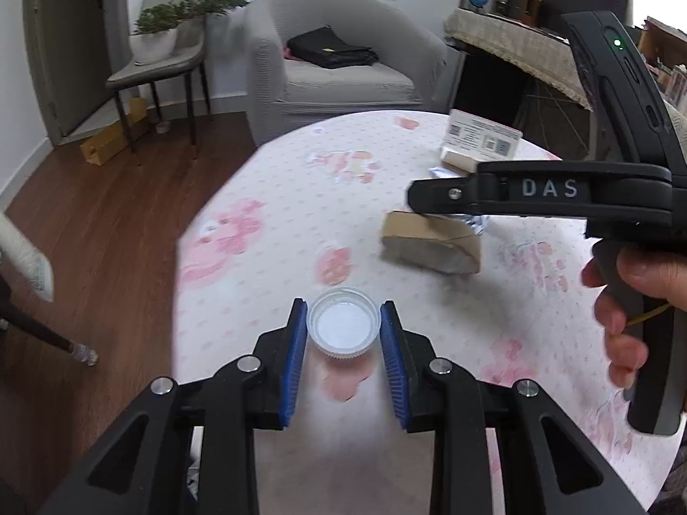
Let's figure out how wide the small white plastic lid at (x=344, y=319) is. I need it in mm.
Looks like 32 mm.
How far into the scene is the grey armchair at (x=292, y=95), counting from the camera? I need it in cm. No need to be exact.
88 cm or so.
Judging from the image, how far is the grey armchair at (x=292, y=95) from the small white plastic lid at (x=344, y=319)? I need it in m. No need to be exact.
I'd say 0.91 m.
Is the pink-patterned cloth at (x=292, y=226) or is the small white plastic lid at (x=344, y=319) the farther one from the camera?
The pink-patterned cloth is further.
